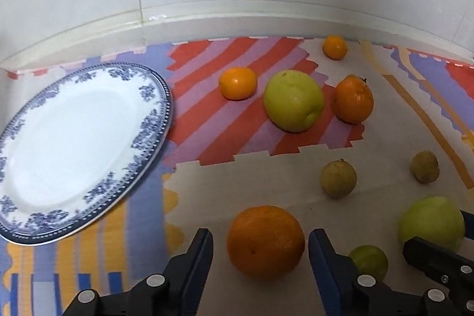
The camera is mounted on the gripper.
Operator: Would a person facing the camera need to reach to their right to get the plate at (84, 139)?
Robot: Yes
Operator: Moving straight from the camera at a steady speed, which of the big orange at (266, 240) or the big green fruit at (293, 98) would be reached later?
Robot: The big green fruit
